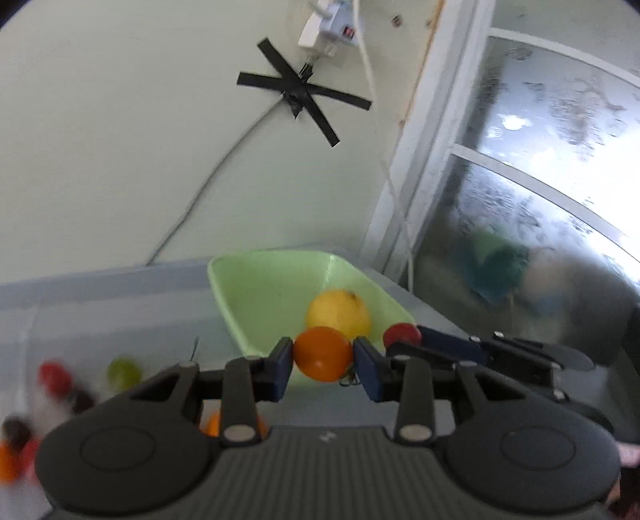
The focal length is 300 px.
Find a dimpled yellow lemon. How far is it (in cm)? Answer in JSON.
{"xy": [338, 314], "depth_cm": 25.5}
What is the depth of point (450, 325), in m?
0.39
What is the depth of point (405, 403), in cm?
7.2
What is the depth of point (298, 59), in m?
0.31
